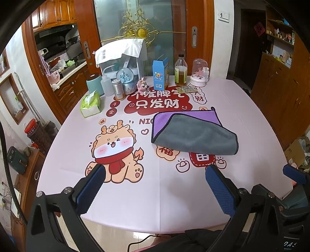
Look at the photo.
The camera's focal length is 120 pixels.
- point (157, 144) or the blue carton at (161, 76) in front: point (157, 144)
- which farther point (163, 226) vs the teal canister at (94, 84): teal canister at (94, 84)
- depth of the snow globe at (126, 77) (centimeters): 60
- the tissue pack at (90, 105) distance to camera (centimeters): 52
- the oil bottle at (181, 71) depth from viewpoint (centimeters): 60
